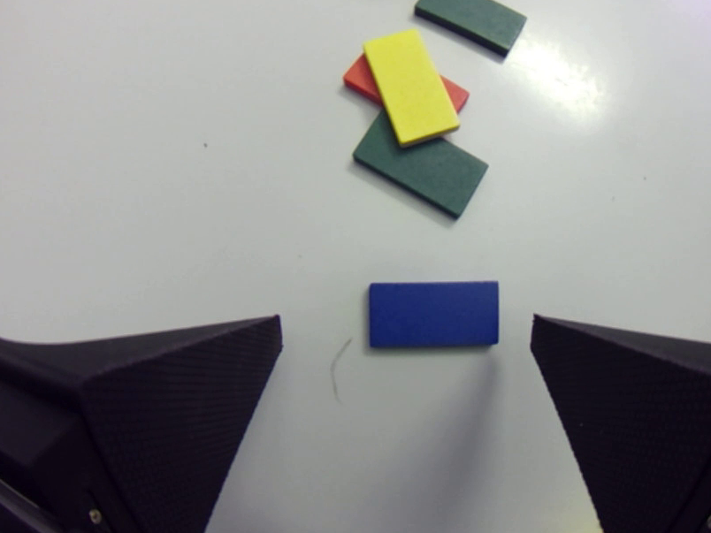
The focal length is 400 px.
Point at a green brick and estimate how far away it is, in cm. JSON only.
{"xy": [431, 166], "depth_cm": 13.3}
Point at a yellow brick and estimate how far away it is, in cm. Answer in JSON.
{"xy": [410, 87], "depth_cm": 13.0}
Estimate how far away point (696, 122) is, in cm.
14.3
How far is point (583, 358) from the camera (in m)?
0.08
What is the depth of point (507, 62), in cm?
14.5
